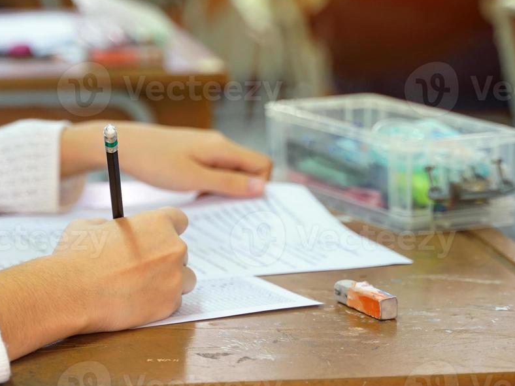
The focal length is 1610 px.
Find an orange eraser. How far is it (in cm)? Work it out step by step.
Pixel: (366, 298)
Edges: (334, 286), (395, 311)
Apparent size = √((395 − 334)² + (311 − 286)²) = 66 px
Physical size ≈ 3.6 cm
Distance = focal length × physical size / apparent size = 1610 × 3.6 / 66 = 87.8 cm
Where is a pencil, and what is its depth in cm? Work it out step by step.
Pixel: (113, 170)
Edges: (108, 123), (118, 219)
Apparent size = √((118 − 108)² + (219 − 123)²) = 97 px
Physical size ≈ 5.3 cm
Distance = focal length × physical size / apparent size = 1610 × 5.3 / 97 = 88.0 cm
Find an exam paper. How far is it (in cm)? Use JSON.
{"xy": [208, 236], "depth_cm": 101.0}
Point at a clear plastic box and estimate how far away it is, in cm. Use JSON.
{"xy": [397, 161], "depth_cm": 104.5}
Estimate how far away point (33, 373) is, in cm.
80.9
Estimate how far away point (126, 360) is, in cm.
82.2
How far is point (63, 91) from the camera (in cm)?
150.8
